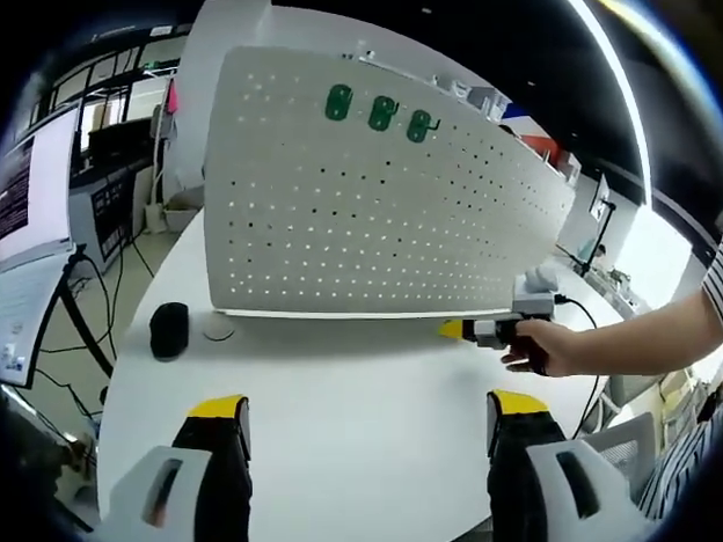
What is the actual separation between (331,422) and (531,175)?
1.660 feet

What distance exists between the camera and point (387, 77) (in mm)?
218

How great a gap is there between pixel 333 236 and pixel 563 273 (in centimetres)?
160.1

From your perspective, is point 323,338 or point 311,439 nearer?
point 311,439

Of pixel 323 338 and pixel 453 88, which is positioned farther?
pixel 453 88

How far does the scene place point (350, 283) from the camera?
37.3 centimetres

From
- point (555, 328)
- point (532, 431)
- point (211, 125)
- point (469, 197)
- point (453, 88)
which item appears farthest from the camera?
point (453, 88)

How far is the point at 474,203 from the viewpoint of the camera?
0.351 m

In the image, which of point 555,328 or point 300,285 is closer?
point 555,328

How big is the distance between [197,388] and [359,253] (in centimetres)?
28.7

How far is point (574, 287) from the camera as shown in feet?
3.387

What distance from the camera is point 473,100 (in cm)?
214.0

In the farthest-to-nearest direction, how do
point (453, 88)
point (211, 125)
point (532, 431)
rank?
point (453, 88), point (211, 125), point (532, 431)

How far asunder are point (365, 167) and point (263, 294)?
22.7 cm

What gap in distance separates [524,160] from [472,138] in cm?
13.1

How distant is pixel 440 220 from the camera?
35.3 cm

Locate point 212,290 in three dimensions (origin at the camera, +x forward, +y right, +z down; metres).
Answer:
(0.311, -0.218, 0.026)

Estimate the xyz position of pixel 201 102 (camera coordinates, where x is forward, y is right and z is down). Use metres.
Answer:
(1.569, -1.560, -1.663)

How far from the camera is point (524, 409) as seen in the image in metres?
0.073

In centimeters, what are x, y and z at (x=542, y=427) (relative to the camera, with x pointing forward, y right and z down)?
(5.7, 6.6, 5.6)

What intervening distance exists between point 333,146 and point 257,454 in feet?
1.148

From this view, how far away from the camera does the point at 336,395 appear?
28.1 cm

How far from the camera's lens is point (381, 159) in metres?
0.279
